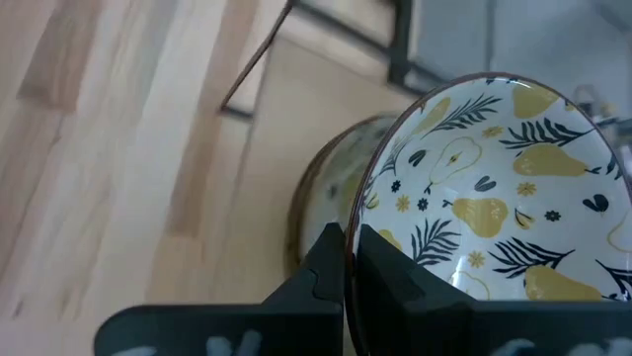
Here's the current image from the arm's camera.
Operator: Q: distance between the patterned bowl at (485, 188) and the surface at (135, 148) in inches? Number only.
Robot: 11.2
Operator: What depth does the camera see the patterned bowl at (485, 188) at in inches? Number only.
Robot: 5.6
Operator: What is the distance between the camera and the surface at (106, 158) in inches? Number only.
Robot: 10.9
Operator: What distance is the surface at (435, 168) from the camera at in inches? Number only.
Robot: 5.4
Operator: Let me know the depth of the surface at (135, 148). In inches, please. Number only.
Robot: 11.4
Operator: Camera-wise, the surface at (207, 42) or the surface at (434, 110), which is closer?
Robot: surface at (434, 110)
